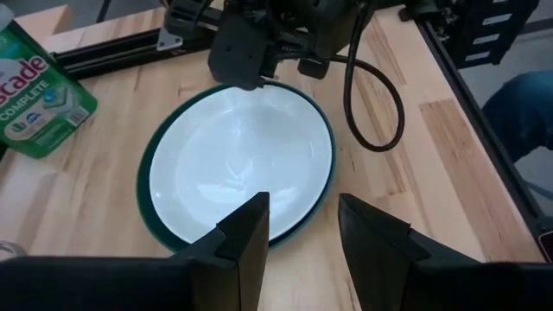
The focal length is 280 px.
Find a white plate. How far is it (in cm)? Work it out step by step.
Position in the image: (244, 146)
Edge pixels: (151, 166), (332, 160)
Apparent size = √((332 − 151)² + (166 − 160)²) = 181 px
Actual size ≈ 22.7 cm
Distance = focal length × actual size / apparent size = 280 × 22.7 / 181 = 35.1 cm
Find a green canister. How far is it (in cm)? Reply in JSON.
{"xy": [47, 103], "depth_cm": 42.4}
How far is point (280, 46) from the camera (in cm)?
25.8
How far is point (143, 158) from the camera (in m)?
0.36
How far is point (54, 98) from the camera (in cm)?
42.9
